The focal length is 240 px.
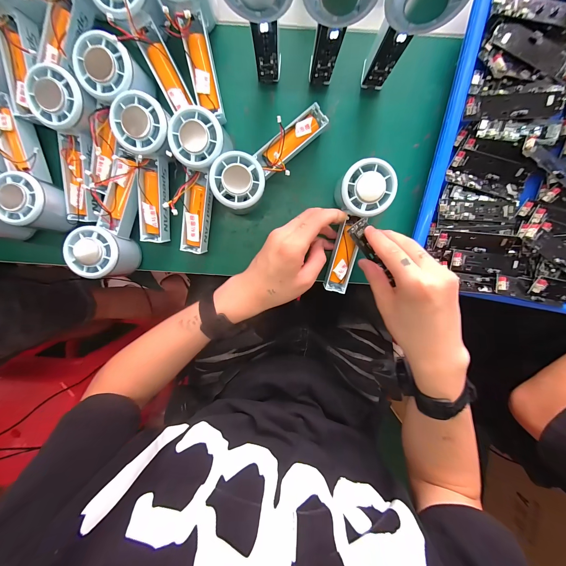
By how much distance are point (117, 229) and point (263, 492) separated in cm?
34.0

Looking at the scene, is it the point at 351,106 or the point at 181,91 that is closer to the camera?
the point at 181,91

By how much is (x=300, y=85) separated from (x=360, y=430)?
1.559 feet

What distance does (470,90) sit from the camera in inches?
10.20

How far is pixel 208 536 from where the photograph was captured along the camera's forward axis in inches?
7.73

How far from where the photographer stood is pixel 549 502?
0.901 meters

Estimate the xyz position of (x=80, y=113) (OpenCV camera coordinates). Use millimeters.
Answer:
(-210, -176, 250)

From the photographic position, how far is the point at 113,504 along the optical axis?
0.680 feet

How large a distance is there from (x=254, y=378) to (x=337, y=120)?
1.185 ft

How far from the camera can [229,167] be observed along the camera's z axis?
25.0 cm

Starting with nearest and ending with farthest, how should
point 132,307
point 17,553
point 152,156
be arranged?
point 17,553 < point 152,156 < point 132,307

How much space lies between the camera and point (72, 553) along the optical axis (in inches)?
6.61

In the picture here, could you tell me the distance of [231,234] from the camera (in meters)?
0.321

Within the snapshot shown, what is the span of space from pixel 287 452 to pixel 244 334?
157 millimetres

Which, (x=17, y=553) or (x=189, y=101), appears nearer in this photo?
(x=17, y=553)

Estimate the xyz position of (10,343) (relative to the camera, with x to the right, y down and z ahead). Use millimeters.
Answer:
(-476, 107, 422)

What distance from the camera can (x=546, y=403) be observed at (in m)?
0.300

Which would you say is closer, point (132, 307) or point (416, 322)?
point (416, 322)

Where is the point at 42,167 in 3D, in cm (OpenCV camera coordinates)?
(-28.4, -13.6, 28.5)

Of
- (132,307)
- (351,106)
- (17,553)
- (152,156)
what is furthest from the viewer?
(132,307)

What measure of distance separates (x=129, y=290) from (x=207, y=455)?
57.5 centimetres

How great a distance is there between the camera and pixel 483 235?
0.276 meters
